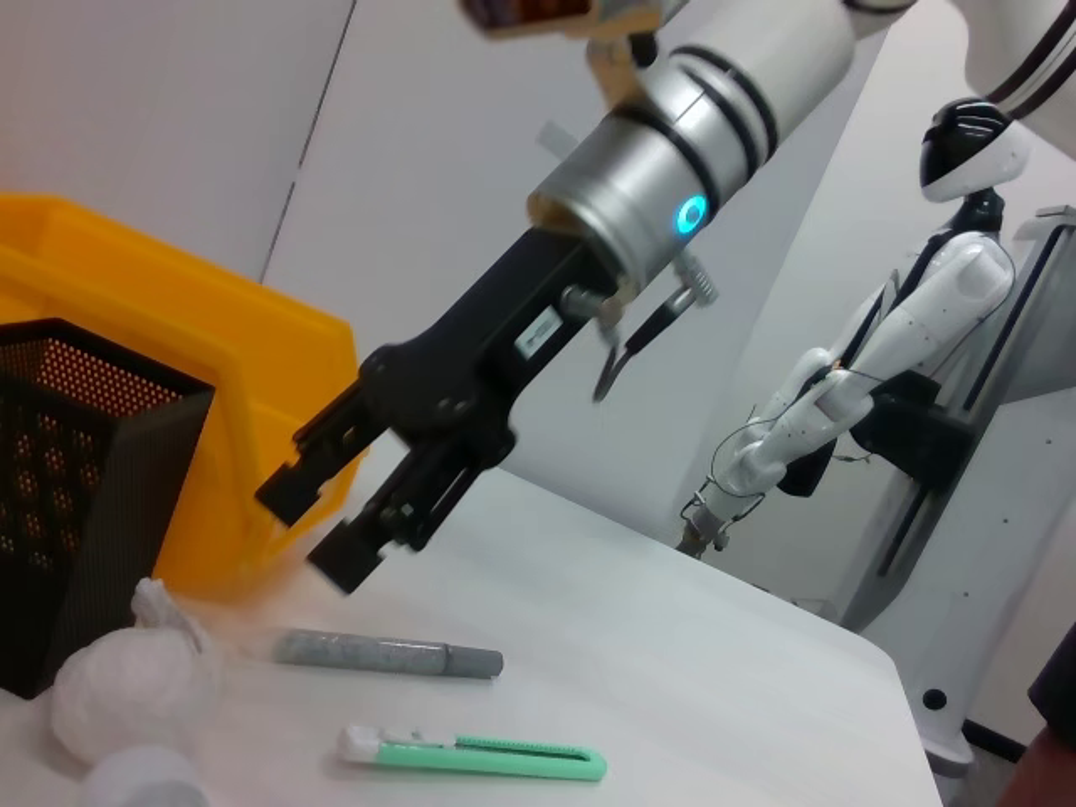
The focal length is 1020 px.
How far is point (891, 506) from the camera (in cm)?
210.0
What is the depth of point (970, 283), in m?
1.828
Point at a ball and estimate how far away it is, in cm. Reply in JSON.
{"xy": [123, 693], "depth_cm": 34.3}
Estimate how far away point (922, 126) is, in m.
2.446
